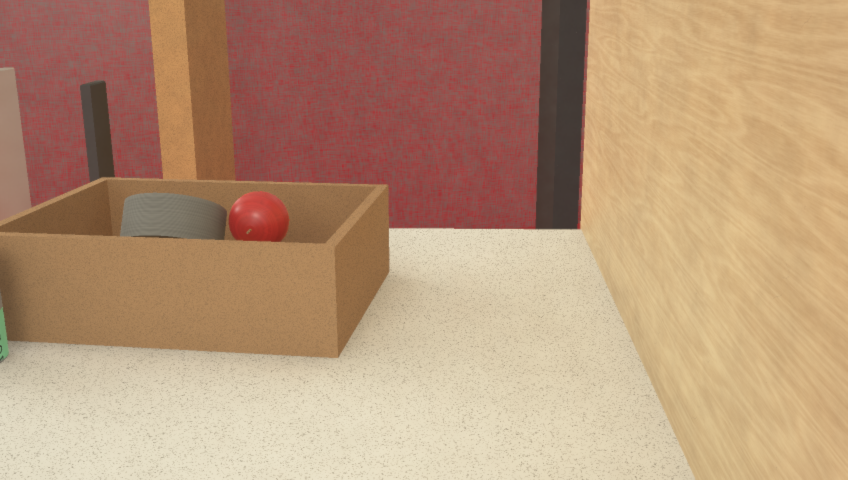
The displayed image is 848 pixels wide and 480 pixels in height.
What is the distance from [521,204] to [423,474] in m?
3.67

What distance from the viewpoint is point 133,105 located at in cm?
376.1

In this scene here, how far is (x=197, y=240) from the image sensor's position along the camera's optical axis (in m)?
0.95

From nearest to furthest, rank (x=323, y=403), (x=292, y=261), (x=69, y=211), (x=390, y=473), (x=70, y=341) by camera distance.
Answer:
(x=390, y=473) → (x=323, y=403) → (x=292, y=261) → (x=70, y=341) → (x=69, y=211)

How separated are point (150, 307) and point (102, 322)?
0.195 ft

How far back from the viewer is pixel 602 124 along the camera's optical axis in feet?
4.07

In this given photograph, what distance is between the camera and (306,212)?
1.23m

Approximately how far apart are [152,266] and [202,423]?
0.695 feet

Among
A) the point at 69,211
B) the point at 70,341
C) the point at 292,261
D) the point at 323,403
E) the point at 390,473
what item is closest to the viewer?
the point at 390,473

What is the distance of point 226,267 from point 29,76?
3.07 metres

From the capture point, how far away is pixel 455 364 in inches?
37.28

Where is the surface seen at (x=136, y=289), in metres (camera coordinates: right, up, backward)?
(-0.303, -0.052, -0.971)

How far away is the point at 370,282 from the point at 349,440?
34.6 centimetres

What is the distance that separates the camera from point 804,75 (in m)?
0.50

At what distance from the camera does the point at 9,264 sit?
3.230 feet

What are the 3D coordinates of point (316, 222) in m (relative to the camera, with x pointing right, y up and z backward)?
(-0.143, 0.023, -1.226)

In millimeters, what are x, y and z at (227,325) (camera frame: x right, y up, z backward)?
(-207, -90, -967)

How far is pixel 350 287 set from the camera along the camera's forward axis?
1006 mm

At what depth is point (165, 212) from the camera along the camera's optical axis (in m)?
0.99

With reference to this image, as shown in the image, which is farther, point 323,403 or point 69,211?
point 69,211

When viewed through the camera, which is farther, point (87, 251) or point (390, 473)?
point (87, 251)

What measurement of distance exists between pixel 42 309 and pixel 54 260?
0.06 meters
